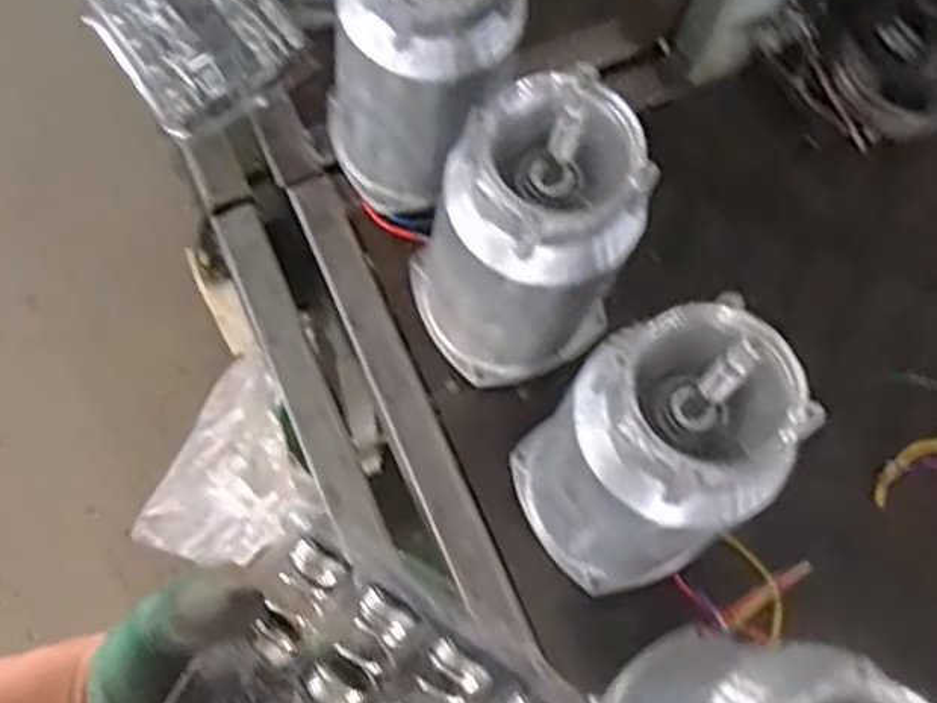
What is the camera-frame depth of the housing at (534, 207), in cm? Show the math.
Opposite edges: (597, 73), (470, 383)
Real span across the view ≈ 22.2 cm
Span in pixels = √((597 − 470)² + (383 − 73)²) = 335 px
Focal length ≈ 880 px
Depth = focal length × real span ÷ span in pixels = 880 × 22.2 ÷ 335 = 58.3 cm
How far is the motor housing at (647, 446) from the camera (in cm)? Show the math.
Opposite edges: (533, 532), (791, 346)
Real span across the view ≈ 19.3 cm
Span in pixels = √((791 − 533)² + (532 − 346)²) = 318 px
Depth = focal length × real span ÷ span in pixels = 880 × 19.3 ÷ 318 = 53.4 cm
